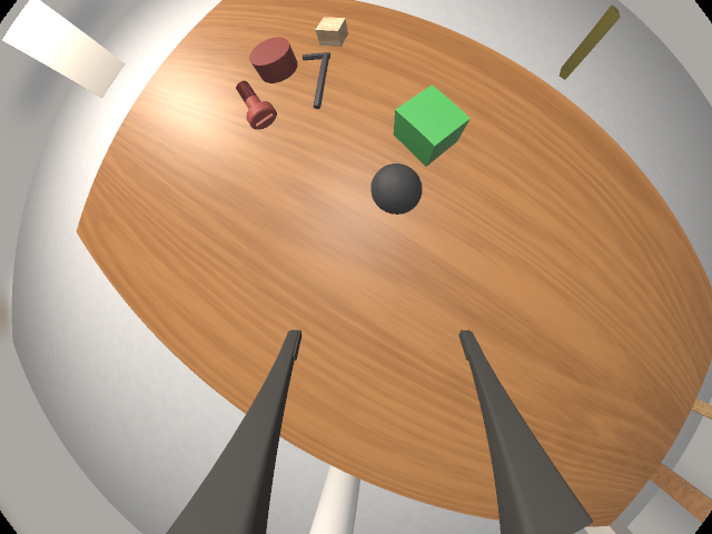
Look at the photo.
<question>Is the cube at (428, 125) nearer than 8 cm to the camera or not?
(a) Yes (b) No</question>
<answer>b</answer>
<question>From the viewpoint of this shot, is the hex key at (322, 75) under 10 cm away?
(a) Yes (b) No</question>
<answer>b</answer>
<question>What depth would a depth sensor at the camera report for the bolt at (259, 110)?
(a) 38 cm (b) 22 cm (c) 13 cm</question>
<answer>b</answer>
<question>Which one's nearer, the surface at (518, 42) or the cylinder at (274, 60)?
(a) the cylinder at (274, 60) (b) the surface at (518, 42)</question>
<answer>a</answer>
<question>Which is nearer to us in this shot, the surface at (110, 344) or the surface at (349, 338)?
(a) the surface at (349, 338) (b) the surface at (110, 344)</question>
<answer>a</answer>
